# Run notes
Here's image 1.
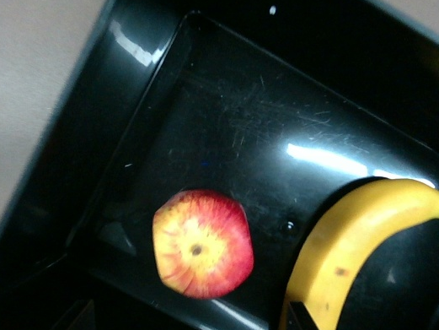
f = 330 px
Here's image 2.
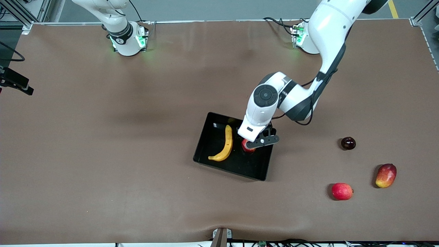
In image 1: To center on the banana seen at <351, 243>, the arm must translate right.
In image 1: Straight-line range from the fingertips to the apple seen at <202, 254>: 4cm.
